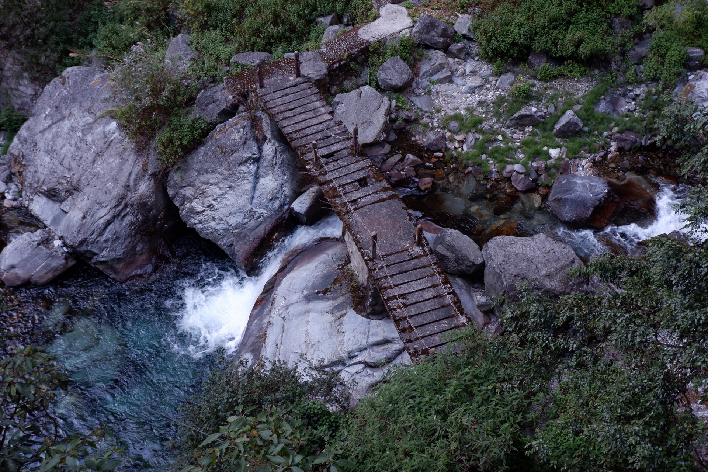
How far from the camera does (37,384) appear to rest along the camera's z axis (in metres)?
5.39

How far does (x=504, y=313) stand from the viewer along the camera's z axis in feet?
22.7

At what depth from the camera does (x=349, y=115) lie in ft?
46.4

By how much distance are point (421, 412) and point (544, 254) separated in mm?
5036

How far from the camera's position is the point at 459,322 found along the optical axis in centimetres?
887

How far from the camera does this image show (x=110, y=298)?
12992 millimetres

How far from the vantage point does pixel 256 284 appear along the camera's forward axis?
41.8 feet

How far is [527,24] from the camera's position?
14.0 meters

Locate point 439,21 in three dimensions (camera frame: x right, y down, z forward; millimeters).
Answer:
(2571, -6447, 15055)

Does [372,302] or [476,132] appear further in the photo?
[476,132]

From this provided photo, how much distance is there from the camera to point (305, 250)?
12.4 metres

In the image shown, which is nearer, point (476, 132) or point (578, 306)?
point (578, 306)

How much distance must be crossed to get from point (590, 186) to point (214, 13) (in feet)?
41.3

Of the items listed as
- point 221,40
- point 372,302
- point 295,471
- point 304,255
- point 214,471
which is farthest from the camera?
point 221,40

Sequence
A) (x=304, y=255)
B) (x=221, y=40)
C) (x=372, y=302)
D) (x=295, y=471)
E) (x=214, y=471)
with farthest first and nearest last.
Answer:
(x=221, y=40)
(x=304, y=255)
(x=372, y=302)
(x=214, y=471)
(x=295, y=471)

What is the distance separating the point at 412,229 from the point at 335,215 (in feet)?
10.3

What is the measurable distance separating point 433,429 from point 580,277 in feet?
16.2

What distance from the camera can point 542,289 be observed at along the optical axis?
943 centimetres

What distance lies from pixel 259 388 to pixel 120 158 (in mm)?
8917

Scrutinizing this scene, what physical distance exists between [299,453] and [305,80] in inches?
411

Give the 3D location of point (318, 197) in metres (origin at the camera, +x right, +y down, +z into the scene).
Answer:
(-0.90, -0.98, 12.74)

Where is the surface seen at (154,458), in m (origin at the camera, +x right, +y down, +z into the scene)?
(-3.88, 4.33, 9.72)

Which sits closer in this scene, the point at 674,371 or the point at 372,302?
the point at 674,371
